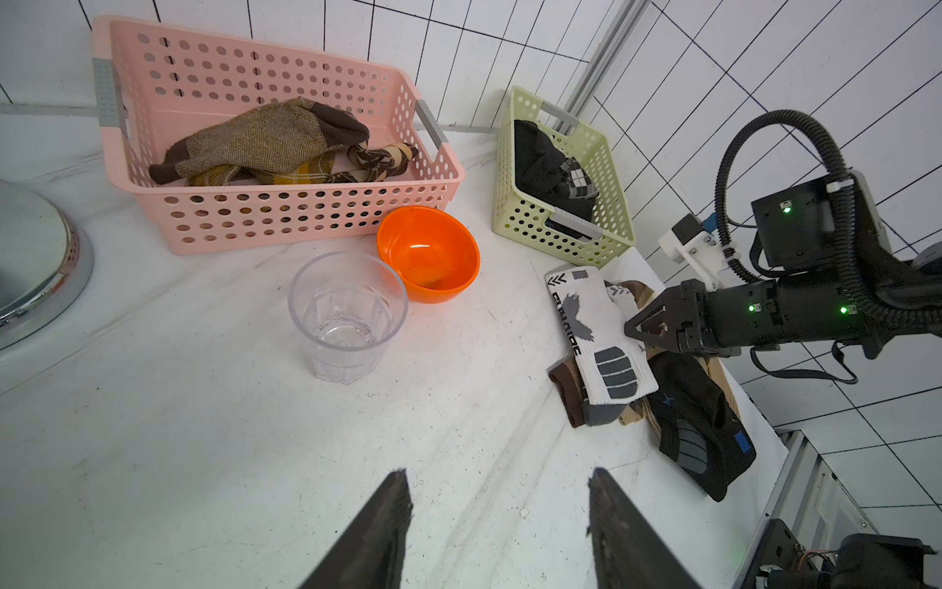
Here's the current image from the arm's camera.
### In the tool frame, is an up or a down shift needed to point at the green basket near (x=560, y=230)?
Down.

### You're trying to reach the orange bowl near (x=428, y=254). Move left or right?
Left.

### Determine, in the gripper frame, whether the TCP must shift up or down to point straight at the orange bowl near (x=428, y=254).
Down.

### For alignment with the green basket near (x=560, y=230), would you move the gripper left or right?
Right.

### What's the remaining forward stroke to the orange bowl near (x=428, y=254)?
~31 centimetres.

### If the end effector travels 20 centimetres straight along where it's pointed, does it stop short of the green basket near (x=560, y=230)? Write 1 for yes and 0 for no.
1

